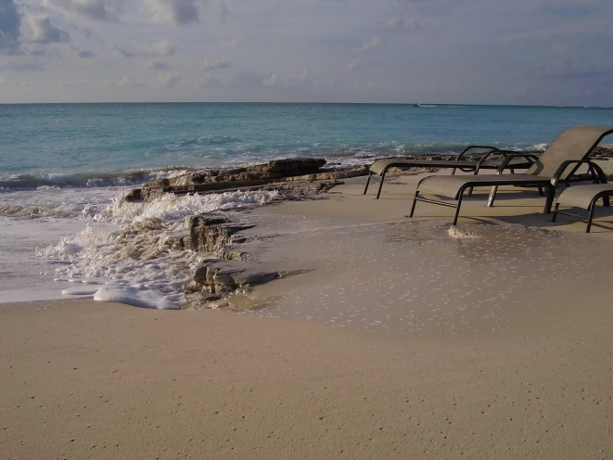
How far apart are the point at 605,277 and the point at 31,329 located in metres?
4.09

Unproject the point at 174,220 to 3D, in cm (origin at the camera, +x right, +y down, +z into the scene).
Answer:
(-173, -13, 797)

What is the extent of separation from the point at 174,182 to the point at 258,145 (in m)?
15.9

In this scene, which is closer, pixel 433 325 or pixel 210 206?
pixel 433 325

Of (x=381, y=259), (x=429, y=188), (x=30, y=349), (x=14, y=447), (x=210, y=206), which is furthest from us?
(x=210, y=206)

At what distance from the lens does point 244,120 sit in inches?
1984

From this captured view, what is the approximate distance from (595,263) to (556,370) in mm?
2109

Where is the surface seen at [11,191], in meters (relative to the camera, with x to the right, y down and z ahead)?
(-7.12, -0.93, 14.67)

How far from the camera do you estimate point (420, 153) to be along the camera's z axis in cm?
2380

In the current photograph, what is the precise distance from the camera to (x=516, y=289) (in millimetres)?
4273

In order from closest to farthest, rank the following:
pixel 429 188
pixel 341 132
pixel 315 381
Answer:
pixel 315 381, pixel 429 188, pixel 341 132

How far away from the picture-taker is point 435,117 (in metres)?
59.8

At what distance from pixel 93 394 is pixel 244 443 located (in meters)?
0.92

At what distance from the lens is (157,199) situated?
1004cm

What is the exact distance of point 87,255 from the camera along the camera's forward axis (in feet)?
22.2

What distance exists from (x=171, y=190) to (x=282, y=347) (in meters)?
7.56

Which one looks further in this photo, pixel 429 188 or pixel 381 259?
pixel 429 188

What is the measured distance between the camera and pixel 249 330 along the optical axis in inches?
151

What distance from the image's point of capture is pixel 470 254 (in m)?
5.21

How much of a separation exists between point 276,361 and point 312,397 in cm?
47

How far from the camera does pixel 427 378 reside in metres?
3.03

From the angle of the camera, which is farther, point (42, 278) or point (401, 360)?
point (42, 278)

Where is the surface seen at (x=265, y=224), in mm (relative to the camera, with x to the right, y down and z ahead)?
(-460, -58, 6855)
